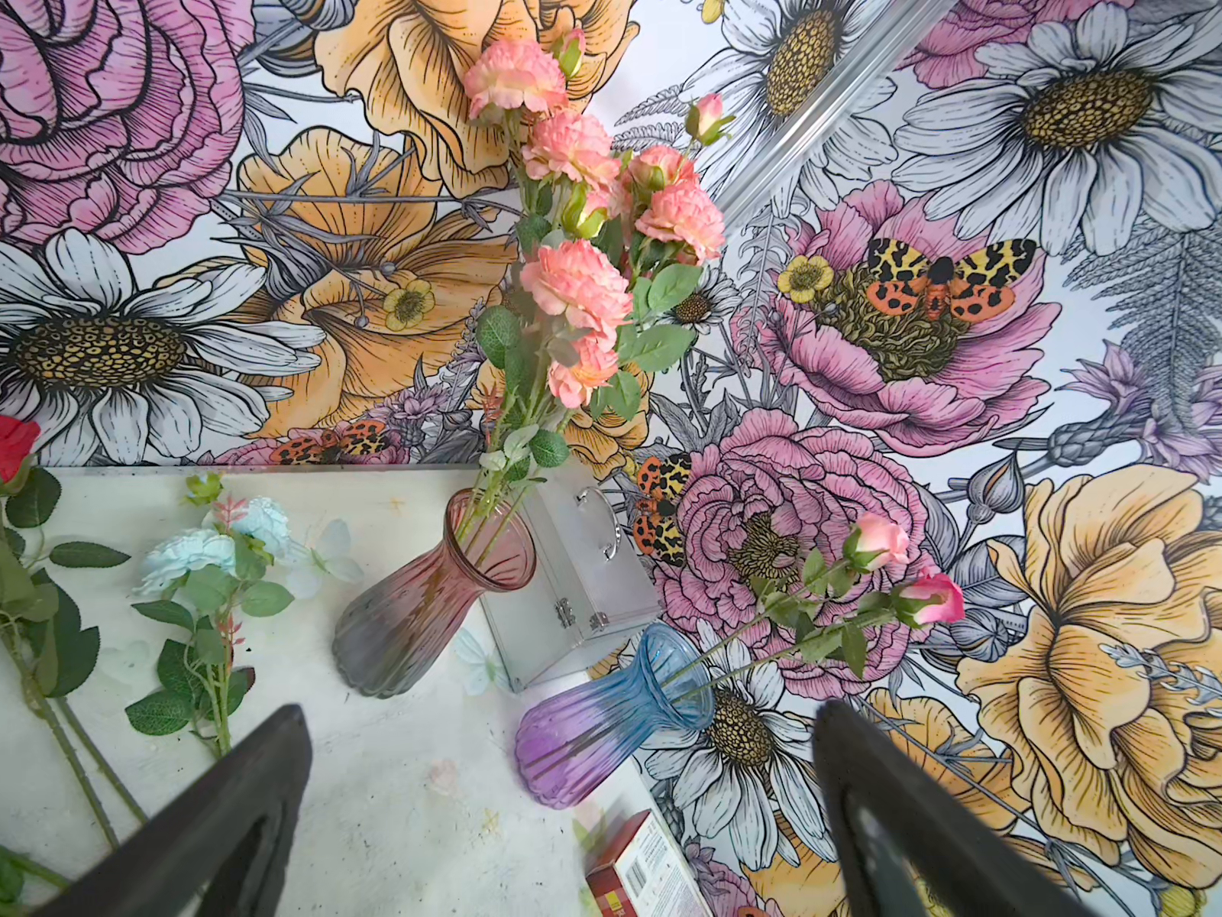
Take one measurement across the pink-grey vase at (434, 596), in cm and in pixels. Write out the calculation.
Real size ≈ 23.3 cm
Edge pixels: (351, 685), (513, 514)
Size in the image = √((513 − 351)² + (685 − 514)²) = 236 px
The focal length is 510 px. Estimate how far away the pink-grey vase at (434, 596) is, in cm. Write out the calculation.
Distance from the camera = focal length × real size ÷ size in the image = 510 × 23.3 ÷ 236 = 50.4 cm
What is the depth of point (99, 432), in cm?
46.8
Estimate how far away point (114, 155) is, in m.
0.325
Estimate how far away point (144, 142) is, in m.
0.328
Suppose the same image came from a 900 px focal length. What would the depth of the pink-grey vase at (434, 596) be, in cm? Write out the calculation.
Distance from the camera = focal length × real size ÷ size in the image = 900 × 23.3 ÷ 236 = 88.9 cm
